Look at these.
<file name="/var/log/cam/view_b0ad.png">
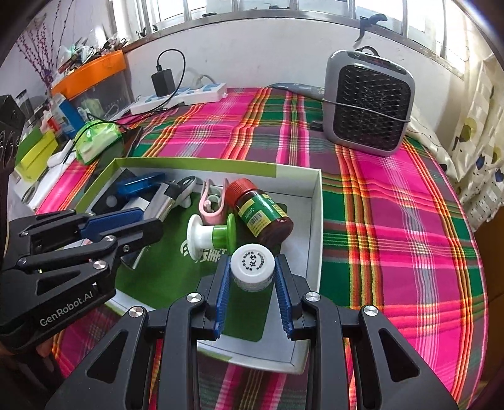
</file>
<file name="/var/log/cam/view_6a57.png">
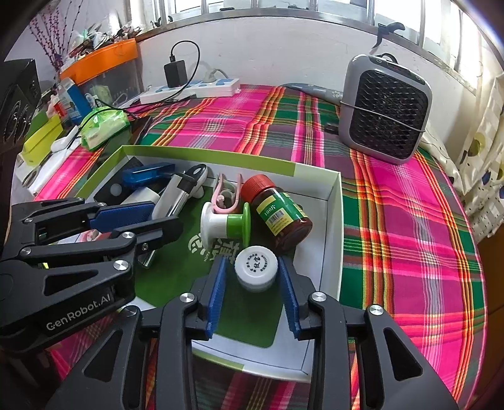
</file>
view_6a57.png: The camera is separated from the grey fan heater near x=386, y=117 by 160 mm.
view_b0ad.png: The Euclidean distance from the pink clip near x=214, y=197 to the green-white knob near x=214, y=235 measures 46 mm.
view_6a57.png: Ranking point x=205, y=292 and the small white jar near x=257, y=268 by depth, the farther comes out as the small white jar near x=257, y=268.
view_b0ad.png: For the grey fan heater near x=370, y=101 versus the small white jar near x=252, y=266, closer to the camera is the small white jar.
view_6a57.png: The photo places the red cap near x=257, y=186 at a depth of 138 mm.
